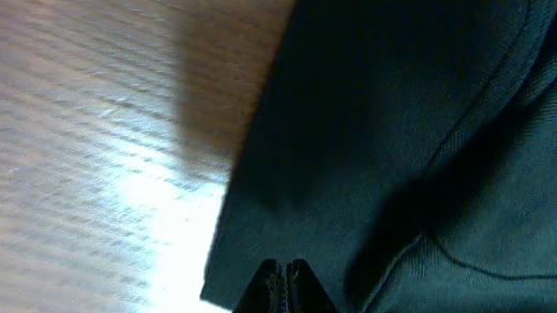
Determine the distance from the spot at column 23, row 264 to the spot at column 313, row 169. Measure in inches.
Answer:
3.9 inches.
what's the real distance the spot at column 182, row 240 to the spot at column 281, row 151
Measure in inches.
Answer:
1.8 inches.
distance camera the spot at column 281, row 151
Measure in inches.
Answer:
4.3 inches.
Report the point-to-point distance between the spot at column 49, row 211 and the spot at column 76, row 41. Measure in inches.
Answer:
2.1 inches.
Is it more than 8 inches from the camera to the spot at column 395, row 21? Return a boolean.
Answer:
False
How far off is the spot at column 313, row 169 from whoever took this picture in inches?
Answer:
4.3 inches.
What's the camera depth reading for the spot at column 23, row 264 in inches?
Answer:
4.5 inches.
